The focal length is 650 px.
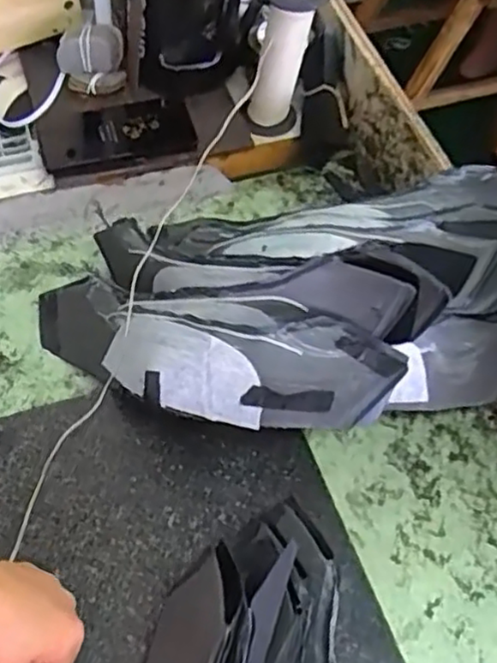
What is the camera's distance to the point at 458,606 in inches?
20.44

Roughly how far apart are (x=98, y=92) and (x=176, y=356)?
0.367m

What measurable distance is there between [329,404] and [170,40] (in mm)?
430

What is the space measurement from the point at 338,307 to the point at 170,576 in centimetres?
22.6

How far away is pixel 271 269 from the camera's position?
19.11 inches

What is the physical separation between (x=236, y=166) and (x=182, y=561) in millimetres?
414

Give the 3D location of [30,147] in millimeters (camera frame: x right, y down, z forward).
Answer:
(-228, -190, 652)

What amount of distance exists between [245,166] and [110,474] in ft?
1.214

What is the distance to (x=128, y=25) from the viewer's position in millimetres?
650

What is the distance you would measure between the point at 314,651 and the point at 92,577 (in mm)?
159

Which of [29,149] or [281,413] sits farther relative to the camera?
[29,149]

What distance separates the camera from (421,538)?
0.542 m

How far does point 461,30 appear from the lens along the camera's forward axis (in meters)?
1.460

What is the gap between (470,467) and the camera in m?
0.582

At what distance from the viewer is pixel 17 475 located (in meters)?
0.479

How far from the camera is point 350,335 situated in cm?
47.3

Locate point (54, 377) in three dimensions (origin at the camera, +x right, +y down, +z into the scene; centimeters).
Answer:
(-17.5, 4.1, 55.6)

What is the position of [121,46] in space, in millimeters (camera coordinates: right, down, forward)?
(-137, -294, 677)

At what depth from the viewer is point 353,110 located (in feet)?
2.328
